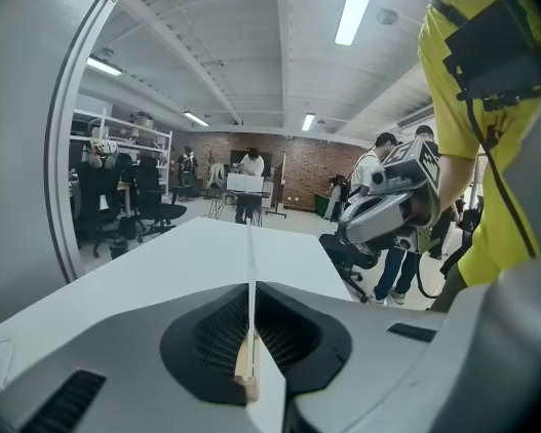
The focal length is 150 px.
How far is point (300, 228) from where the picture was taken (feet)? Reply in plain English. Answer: The depth of point (300, 228) is 11.3 ft.
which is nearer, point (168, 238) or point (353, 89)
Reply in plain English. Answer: Between point (168, 238) and point (353, 89), the one more in the foreground is point (168, 238).
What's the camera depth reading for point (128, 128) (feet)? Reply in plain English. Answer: Point (128, 128) is at a depth of 6.9 ft.
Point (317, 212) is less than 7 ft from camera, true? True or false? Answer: false
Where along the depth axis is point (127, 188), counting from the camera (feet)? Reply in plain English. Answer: The camera's distance to point (127, 188) comes out to 5.1 ft.
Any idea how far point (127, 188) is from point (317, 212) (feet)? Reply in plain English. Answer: The Euclidean distance from point (127, 188) to point (317, 212) measures 15.9 ft.
